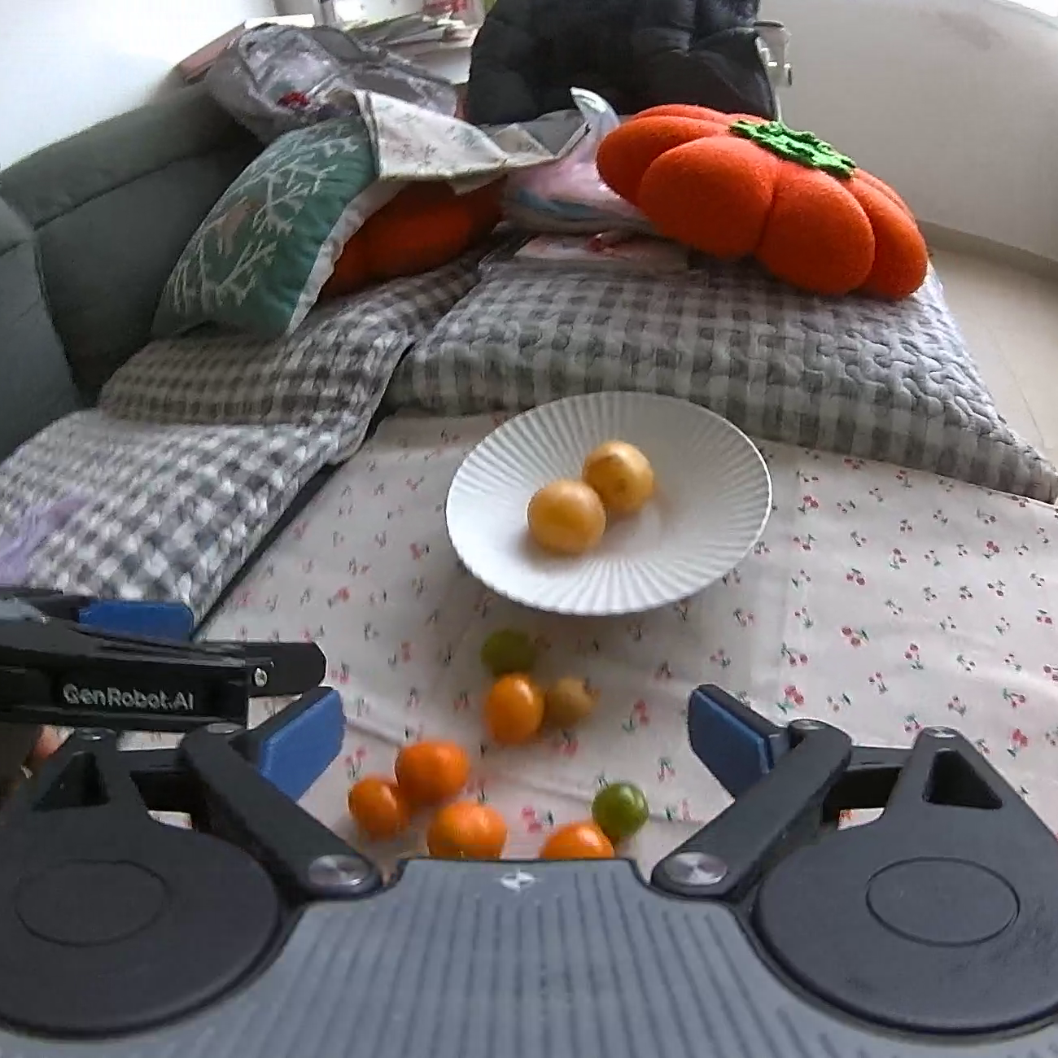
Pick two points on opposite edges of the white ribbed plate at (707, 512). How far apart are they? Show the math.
Actual size ~ 20.6 cm
Edges: (447, 504), (770, 504)
Size in pixels = 770 - 447 = 323 px
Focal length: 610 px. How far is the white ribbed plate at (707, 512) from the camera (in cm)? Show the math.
Depth = focal length * actual size / size in pixels = 610 * 20.6 / 323 = 38.9 cm
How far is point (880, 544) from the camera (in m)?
0.360
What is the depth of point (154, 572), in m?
0.396
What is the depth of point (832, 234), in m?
0.418
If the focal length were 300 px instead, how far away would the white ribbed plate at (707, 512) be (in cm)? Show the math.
Depth = focal length * actual size / size in pixels = 300 * 20.6 / 323 = 19.1 cm
